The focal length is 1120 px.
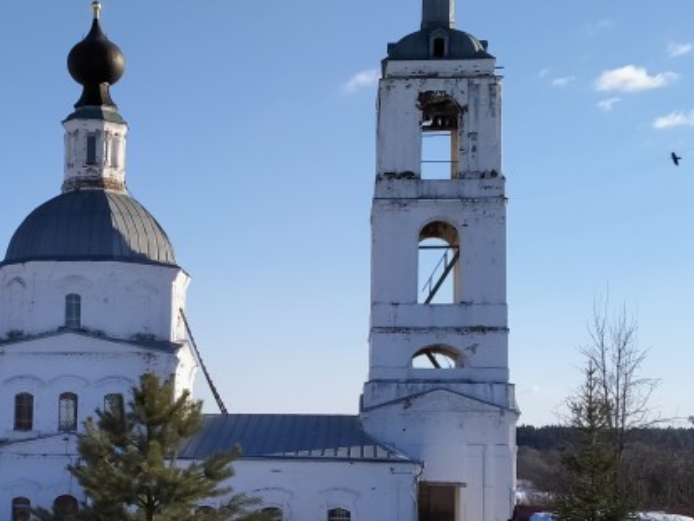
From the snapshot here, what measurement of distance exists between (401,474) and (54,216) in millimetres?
12530

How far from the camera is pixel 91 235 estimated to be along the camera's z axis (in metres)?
32.3

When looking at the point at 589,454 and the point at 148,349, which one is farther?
the point at 148,349

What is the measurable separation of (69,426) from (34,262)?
193 inches

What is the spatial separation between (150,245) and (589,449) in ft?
50.7

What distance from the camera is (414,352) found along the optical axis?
104 feet

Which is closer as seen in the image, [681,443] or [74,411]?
[74,411]

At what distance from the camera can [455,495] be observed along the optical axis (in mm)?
31683

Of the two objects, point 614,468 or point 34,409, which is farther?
point 34,409

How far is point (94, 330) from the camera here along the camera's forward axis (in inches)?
1249

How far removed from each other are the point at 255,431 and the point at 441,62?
37.9ft

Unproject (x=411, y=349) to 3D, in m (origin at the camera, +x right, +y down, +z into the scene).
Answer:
(1.74, 2.49, 31.70)

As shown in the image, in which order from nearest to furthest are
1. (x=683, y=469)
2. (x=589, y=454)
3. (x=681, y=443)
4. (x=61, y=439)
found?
(x=589, y=454) → (x=61, y=439) → (x=683, y=469) → (x=681, y=443)

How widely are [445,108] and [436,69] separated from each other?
4.82ft

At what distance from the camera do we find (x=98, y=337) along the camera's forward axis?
103ft

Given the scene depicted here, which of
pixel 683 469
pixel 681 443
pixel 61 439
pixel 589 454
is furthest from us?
pixel 681 443

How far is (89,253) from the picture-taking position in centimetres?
3201

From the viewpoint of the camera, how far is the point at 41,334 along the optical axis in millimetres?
31413

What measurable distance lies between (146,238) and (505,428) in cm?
1176

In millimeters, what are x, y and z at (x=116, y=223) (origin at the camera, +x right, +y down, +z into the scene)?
(-6811, -1098, 32754)

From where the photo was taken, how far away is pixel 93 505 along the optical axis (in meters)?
15.2

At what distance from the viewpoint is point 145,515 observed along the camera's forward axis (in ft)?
49.2

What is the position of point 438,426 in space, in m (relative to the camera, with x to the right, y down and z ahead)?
(2.45, 4.56, 31.18)
